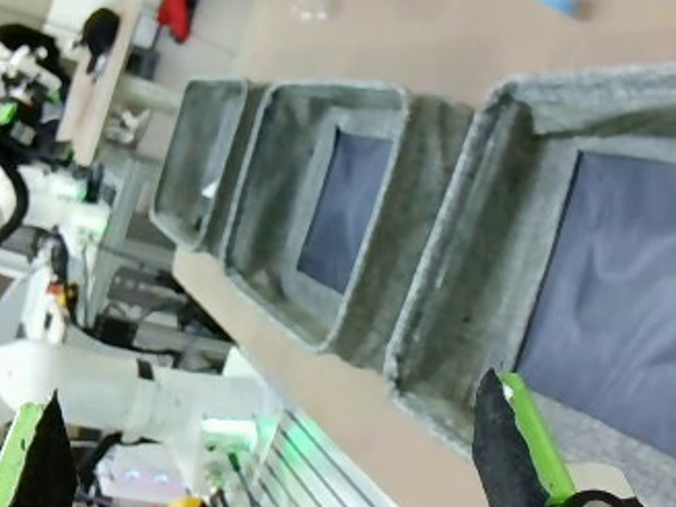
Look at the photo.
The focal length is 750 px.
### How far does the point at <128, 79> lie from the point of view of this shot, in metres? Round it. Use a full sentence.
The point at <128, 79> sits 2.60 metres from the camera.

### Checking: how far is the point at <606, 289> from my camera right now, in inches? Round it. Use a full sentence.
The point at <606, 289> has a depth from the camera of 17 inches.

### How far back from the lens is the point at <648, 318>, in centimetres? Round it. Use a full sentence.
The point at <648, 318> is at a depth of 40 centimetres.

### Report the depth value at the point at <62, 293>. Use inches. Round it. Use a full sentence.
The z-distance from the camera to the point at <62, 293> is 99 inches.

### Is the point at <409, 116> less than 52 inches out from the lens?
Yes

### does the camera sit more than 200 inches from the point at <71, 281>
No

